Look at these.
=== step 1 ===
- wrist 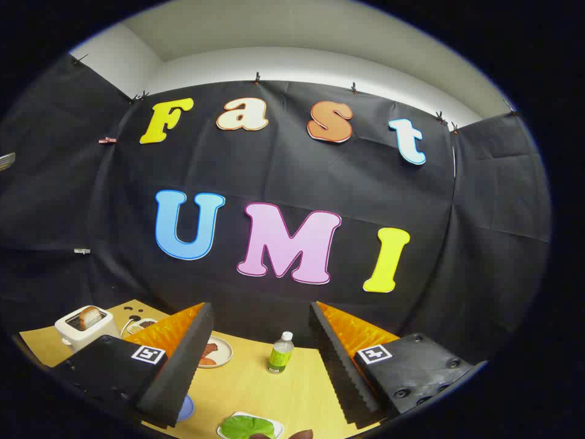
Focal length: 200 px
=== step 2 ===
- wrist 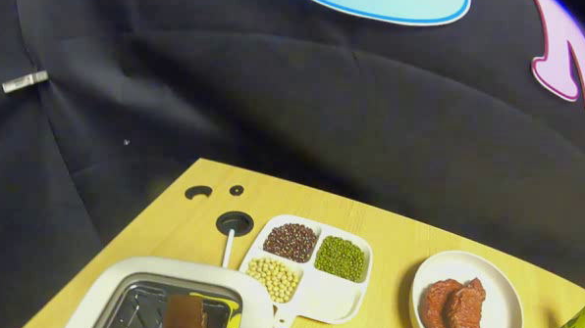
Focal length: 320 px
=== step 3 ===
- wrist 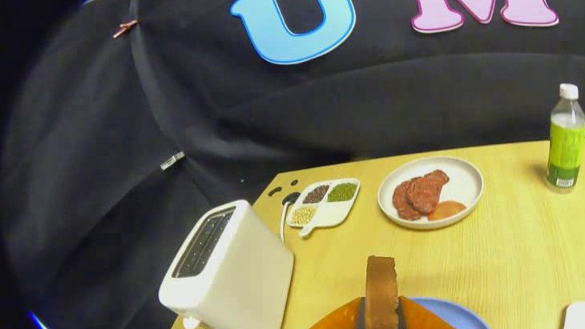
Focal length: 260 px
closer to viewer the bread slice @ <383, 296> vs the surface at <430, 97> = The bread slice @ <383, 296>
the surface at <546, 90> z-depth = 14.2 inches
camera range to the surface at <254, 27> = 24.2 inches
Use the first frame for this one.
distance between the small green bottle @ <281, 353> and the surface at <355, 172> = 29.0 inches
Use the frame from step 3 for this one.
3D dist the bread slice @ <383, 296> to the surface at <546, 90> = 24.9 inches
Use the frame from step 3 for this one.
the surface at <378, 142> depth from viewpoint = 25.9 inches
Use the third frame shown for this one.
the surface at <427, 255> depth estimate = 12.8 inches
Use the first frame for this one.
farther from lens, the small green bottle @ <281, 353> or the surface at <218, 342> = The surface at <218, 342>
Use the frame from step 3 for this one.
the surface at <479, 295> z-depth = 8.8 inches
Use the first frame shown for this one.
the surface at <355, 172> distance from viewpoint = 28.3 inches
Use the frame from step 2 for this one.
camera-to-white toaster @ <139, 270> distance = 6.9 inches
